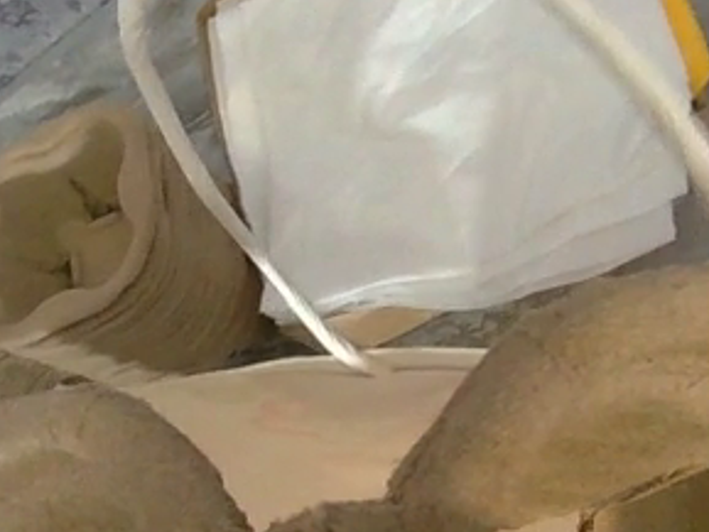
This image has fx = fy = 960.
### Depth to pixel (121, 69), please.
64.0 cm.

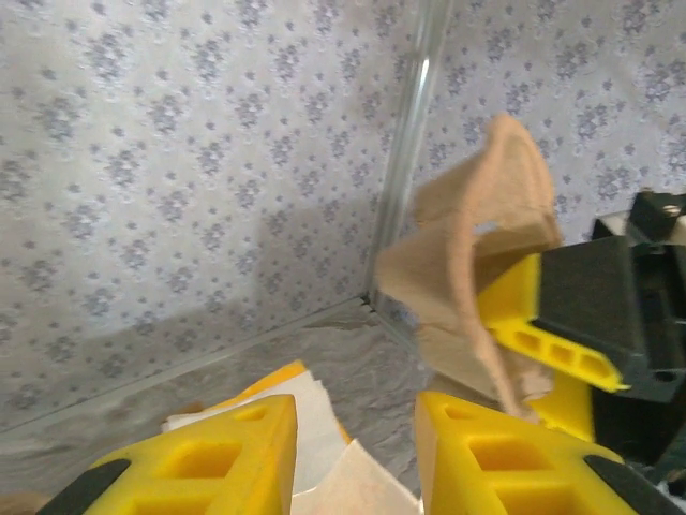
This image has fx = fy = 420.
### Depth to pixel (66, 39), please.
43.2 cm.

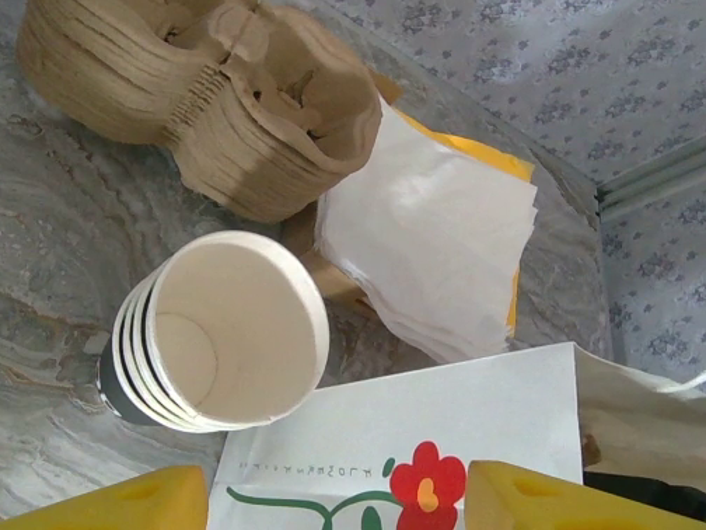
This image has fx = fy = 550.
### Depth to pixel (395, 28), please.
64.9 cm.

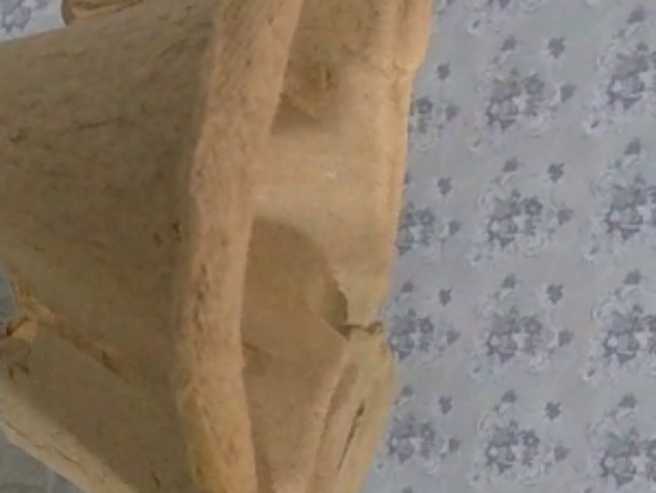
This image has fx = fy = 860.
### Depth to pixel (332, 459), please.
13.3 cm.

